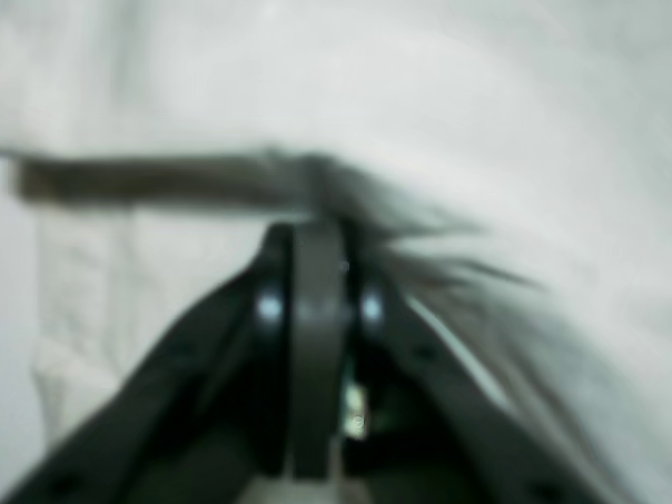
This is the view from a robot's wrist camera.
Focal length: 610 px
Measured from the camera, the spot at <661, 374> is 11.2 cm away.
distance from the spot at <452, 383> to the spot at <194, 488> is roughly 3.8 cm
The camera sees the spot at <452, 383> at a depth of 8.1 cm.
